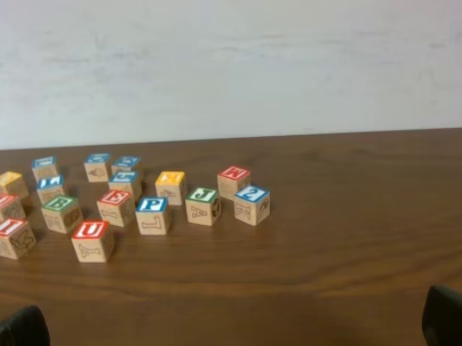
> How broad is the block at <92, 238>, in cm?
3.9
